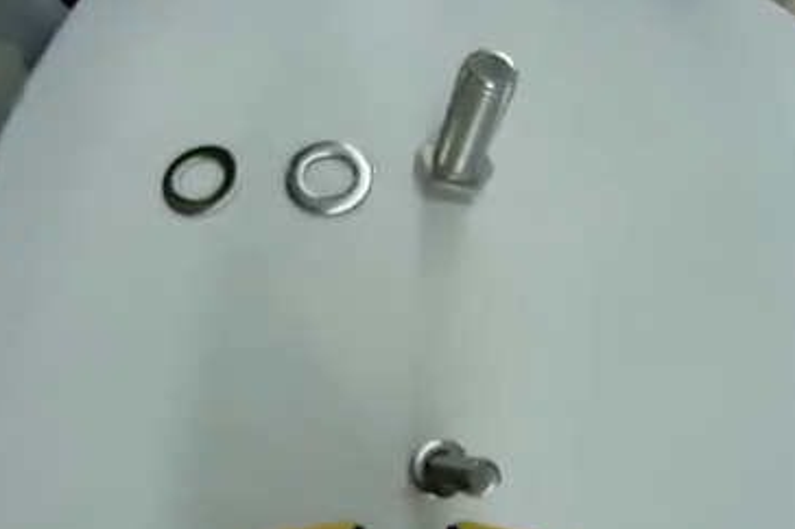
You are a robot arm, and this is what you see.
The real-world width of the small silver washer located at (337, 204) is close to 4 centimetres.
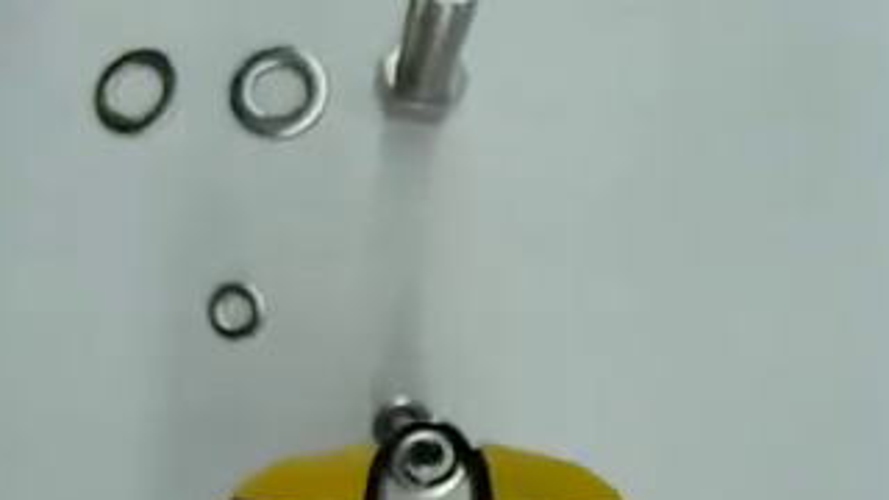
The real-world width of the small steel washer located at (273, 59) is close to 3 centimetres.
